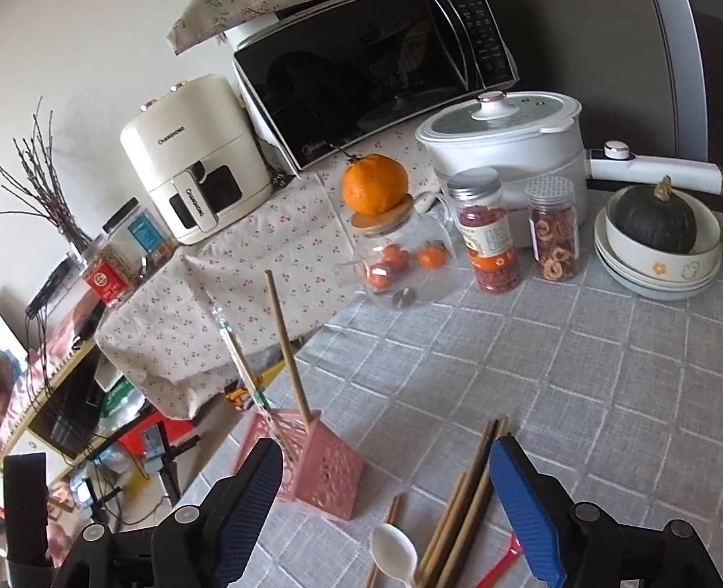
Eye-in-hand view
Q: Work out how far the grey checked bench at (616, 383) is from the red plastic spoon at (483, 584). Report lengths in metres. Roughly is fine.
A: approx. 0.22 m
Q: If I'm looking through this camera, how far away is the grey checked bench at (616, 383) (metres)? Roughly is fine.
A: approx. 0.26 m
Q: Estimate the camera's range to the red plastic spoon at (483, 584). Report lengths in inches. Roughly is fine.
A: approx. 8 in
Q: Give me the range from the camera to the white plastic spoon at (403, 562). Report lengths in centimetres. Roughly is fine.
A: approx. 23 cm
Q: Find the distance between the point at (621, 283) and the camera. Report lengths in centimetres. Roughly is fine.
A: approx. 33 cm
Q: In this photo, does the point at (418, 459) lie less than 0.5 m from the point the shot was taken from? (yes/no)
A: yes
